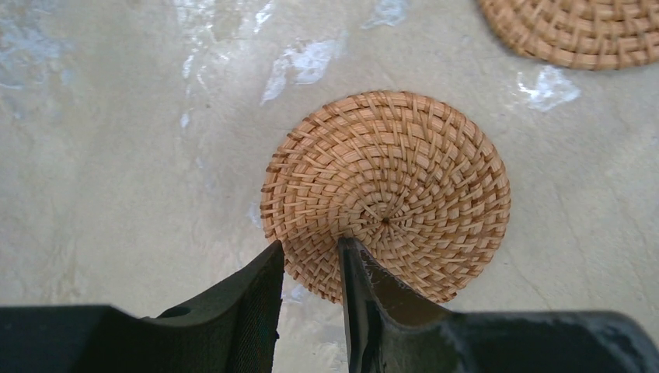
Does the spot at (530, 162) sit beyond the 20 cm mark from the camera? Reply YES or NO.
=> NO
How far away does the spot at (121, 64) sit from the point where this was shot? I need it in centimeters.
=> 13.7 cm
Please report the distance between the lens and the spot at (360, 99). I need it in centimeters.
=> 13.1 cm
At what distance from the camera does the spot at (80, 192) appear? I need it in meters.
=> 0.163 m
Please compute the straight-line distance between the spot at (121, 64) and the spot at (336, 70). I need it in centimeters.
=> 8.9 cm
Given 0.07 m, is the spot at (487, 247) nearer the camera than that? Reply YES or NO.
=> NO
